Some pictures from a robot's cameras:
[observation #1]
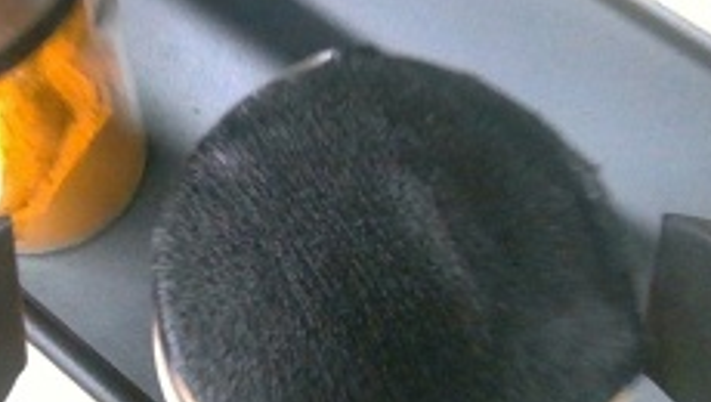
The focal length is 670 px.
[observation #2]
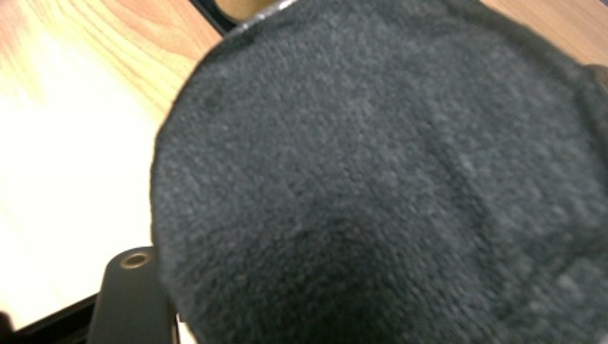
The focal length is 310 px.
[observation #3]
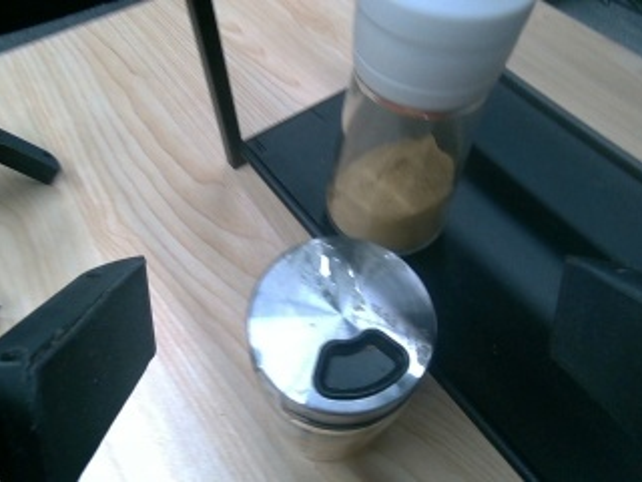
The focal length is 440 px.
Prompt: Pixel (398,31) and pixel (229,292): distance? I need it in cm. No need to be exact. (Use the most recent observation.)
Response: Just about 15cm.

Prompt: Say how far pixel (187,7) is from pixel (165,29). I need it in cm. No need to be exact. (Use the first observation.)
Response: 1cm

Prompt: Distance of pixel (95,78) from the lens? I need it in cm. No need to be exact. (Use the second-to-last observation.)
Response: It's roughly 26cm from the lens.

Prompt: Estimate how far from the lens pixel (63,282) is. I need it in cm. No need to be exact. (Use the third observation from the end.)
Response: 19cm from the camera.

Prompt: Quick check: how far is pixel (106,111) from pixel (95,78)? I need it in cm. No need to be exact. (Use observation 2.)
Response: Close to 3cm.

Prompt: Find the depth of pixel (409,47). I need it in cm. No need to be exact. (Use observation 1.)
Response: Estimated at 24cm.

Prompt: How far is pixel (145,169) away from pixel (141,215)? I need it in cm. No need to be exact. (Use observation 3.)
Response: About 4cm apart.

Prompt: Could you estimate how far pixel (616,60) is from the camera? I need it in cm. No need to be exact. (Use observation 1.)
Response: Roughly 25cm.

